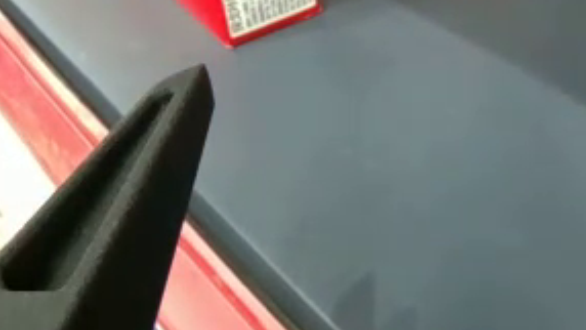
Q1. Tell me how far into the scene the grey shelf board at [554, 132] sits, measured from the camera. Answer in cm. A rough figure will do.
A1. About 26 cm.

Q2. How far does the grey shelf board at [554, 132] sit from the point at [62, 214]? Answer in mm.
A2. I get 212 mm.

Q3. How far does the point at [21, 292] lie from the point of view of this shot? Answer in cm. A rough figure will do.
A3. Depth: 9 cm.

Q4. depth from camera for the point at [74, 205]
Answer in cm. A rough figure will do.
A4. The point at [74, 205] sits about 10 cm away.

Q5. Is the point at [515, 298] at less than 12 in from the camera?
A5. yes

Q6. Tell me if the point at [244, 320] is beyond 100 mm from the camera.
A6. yes

